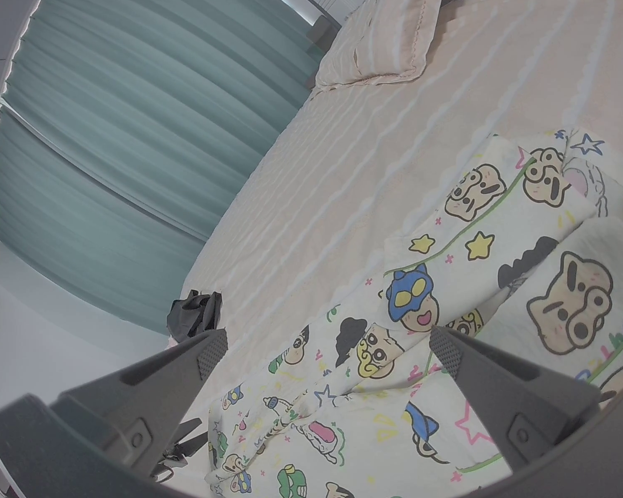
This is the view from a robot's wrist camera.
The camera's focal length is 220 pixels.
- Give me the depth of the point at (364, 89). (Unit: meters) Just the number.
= 0.438
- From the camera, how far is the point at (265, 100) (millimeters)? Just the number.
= 1209
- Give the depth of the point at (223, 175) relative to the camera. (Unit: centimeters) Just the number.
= 143.1
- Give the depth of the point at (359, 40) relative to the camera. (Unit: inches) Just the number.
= 15.8
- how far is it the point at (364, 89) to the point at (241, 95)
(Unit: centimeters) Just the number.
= 110.2
